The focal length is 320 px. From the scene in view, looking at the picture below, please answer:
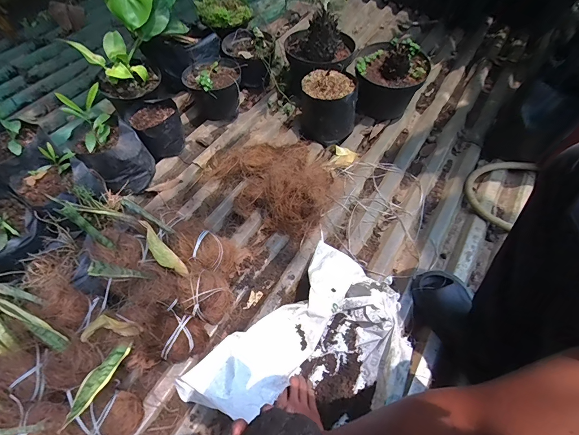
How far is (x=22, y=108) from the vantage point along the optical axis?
3.356 ft

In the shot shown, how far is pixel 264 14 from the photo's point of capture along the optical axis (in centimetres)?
135.0

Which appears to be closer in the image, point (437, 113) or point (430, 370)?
point (430, 370)

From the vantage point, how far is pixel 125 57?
862 millimetres

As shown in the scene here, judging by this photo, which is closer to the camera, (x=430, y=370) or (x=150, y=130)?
(x=430, y=370)

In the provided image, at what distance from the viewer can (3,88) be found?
3.470 ft

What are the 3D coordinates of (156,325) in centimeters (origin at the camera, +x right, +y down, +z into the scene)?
(-24.5, 19.8, 59.3)

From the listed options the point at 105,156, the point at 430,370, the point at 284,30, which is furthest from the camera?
the point at 284,30

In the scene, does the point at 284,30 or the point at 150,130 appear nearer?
the point at 150,130

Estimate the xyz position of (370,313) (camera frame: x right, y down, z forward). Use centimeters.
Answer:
(16.0, 18.9, 64.0)

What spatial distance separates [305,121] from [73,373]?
791 mm

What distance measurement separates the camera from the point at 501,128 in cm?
101.7

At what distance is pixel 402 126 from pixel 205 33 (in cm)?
70.5

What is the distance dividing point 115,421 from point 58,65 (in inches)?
46.85

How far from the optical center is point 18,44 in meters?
1.17

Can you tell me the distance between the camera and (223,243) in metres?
0.74

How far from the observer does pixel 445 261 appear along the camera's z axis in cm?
77.1

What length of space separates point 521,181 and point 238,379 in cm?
89.5

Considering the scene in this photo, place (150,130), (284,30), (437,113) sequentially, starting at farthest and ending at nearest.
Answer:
(284,30) → (437,113) → (150,130)

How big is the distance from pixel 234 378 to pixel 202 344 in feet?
0.52

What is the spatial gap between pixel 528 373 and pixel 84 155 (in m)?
0.87

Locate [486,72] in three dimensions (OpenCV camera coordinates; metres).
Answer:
(0.755, -0.558, 1.241)

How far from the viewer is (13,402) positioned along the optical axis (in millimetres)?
543
